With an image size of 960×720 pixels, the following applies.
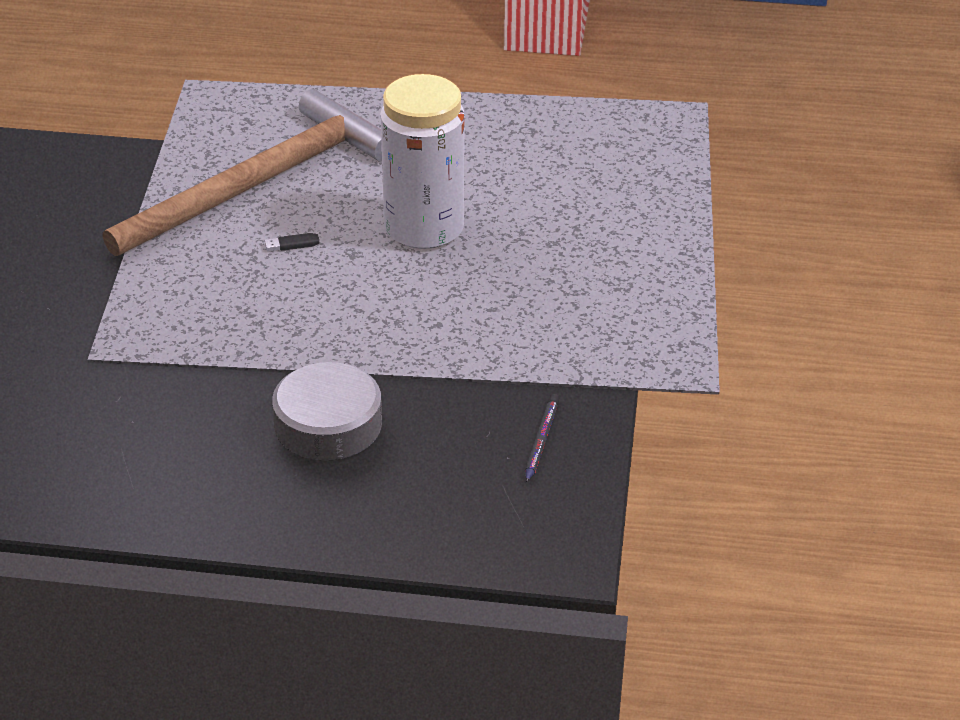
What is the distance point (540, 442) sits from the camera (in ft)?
4.87

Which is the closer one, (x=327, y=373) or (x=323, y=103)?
(x=327, y=373)

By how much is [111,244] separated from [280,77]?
1.69 metres

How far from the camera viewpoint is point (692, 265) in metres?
1.67

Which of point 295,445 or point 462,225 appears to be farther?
point 462,225

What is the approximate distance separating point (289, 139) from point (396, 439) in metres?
0.40

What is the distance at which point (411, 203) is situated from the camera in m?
1.65

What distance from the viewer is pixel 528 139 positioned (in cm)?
181.5

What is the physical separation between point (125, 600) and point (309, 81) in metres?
2.22

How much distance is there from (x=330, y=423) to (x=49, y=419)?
23.3cm

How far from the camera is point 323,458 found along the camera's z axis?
1.47 metres

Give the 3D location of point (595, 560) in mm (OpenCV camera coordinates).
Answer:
(85, 147, 1400)

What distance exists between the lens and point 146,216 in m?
1.67

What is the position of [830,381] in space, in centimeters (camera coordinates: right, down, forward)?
(49.7, 3.1, 270.1)

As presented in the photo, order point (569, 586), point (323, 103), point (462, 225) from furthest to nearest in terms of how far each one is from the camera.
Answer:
1. point (323, 103)
2. point (462, 225)
3. point (569, 586)

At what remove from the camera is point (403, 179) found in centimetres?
163.1

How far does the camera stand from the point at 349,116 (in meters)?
1.79
